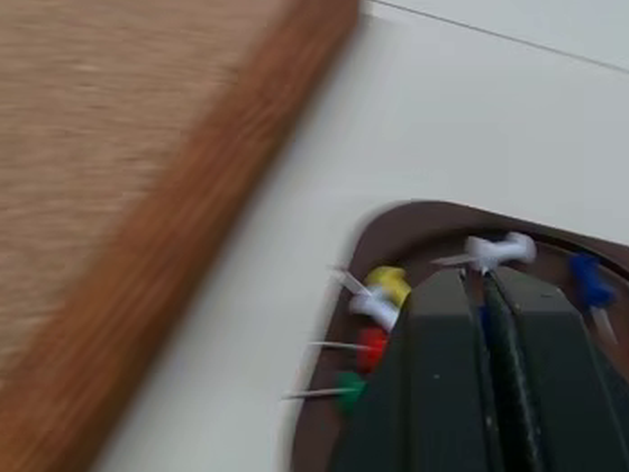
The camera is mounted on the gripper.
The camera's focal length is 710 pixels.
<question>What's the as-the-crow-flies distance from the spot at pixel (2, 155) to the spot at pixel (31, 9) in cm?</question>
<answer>6.3 cm.</answer>
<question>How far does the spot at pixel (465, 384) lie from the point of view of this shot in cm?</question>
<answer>6.7 cm.</answer>
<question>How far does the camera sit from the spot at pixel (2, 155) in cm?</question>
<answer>17.3 cm.</answer>
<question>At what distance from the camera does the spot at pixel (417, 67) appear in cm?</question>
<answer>22.7 cm.</answer>
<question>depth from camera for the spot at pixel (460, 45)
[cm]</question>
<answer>23.8 cm.</answer>
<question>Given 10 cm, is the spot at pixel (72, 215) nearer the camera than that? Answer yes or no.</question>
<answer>No.</answer>
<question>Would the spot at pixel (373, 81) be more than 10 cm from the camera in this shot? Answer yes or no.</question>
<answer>Yes.</answer>
